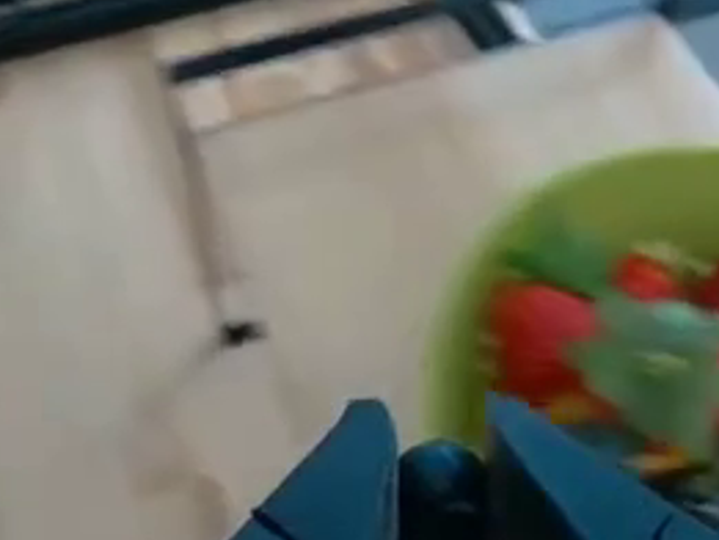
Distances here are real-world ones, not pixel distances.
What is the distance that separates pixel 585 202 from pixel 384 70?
334mm

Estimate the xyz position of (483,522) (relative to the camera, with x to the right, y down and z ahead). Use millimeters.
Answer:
(14, 29, 103)

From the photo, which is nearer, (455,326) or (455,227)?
(455,326)

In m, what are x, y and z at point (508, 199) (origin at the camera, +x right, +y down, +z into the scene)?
(0.051, -0.024, 0.311)

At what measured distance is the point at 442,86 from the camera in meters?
0.341

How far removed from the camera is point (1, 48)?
21.40 inches

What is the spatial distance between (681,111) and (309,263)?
0.154 m

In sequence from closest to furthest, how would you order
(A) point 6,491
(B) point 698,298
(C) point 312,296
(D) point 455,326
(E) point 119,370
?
1. (D) point 455,326
2. (B) point 698,298
3. (C) point 312,296
4. (A) point 6,491
5. (E) point 119,370

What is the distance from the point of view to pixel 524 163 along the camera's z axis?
0.320 m

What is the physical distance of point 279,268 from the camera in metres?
0.294

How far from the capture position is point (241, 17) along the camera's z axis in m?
0.575

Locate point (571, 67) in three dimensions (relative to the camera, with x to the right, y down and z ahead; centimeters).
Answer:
(8.1, -7.8, 34.8)

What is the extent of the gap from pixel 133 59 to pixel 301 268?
0.313 metres

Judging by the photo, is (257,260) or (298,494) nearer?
(298,494)

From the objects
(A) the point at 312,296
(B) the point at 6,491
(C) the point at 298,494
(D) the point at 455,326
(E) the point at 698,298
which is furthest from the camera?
(B) the point at 6,491

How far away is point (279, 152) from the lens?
0.322m

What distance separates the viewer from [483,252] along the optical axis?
218 millimetres

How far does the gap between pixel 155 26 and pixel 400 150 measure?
1.001 ft

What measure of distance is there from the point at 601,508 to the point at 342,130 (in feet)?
0.857

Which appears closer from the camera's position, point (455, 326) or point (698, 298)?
point (455, 326)

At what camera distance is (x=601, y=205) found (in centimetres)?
23.3

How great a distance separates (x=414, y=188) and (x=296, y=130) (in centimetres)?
4.9

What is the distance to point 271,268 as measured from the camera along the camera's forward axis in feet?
0.965
